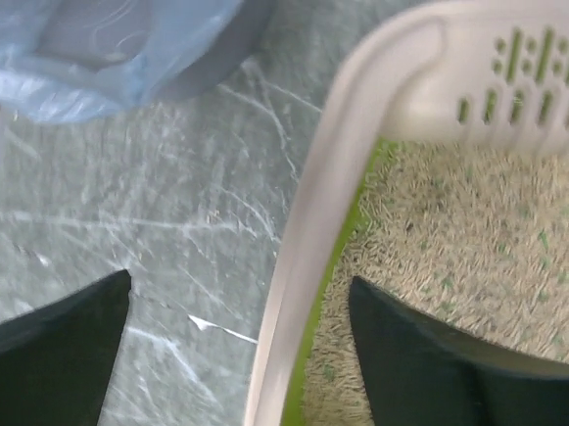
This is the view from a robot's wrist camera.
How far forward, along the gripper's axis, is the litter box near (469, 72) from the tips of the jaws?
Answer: 4.2 in
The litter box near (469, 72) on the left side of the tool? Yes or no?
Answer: No
